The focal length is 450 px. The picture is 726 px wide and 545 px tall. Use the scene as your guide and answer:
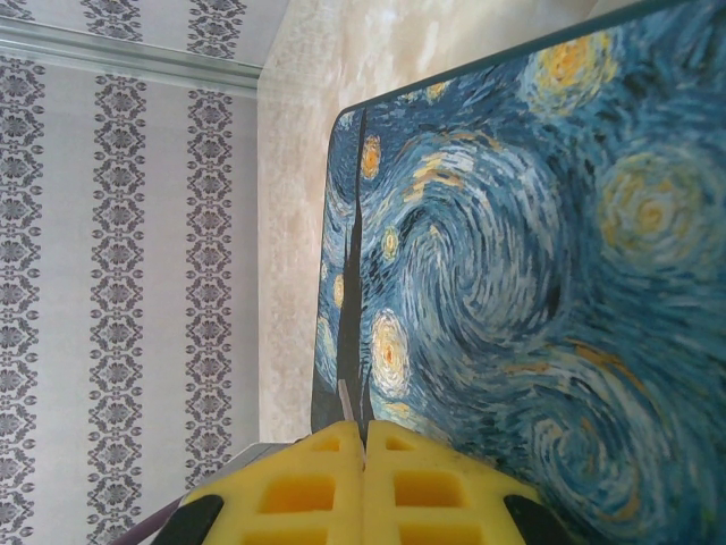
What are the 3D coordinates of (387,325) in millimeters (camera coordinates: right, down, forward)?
(6, 13, 119)

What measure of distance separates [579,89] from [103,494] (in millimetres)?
792

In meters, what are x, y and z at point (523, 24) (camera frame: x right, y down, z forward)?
(0.064, -0.100, 0.175)

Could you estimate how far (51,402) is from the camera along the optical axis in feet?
2.06

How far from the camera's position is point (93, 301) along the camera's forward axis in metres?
0.66

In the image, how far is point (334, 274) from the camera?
155 millimetres

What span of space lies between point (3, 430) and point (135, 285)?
10.06 inches

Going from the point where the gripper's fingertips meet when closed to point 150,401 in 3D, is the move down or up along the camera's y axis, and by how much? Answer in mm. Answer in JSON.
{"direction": "down", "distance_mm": 155}

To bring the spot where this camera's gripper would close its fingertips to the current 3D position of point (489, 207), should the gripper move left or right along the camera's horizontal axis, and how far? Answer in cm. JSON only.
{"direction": "right", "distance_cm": 2.3}

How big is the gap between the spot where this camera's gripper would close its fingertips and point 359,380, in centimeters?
4.1

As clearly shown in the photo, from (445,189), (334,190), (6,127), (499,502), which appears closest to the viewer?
(499,502)

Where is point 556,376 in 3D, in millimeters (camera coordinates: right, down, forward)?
(29, 15, 66)

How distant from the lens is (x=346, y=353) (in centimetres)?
14.3

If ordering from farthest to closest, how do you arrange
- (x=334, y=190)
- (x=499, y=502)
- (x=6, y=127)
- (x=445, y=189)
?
(x=6, y=127)
(x=334, y=190)
(x=445, y=189)
(x=499, y=502)

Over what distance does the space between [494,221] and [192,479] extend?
0.76 meters

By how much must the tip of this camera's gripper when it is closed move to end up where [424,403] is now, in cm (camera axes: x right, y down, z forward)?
(1.3, -0.7, 0.8)

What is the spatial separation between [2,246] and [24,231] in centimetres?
3.4

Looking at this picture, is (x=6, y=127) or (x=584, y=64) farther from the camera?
(x=6, y=127)

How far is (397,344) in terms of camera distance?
0.373 ft

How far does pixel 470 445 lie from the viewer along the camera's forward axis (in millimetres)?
85

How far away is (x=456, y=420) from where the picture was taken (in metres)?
0.09

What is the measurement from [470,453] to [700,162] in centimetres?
6.1

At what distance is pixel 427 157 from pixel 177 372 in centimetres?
69.1

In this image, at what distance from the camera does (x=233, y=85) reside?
746 mm

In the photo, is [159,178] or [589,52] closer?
[589,52]

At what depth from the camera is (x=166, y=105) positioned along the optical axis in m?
0.71
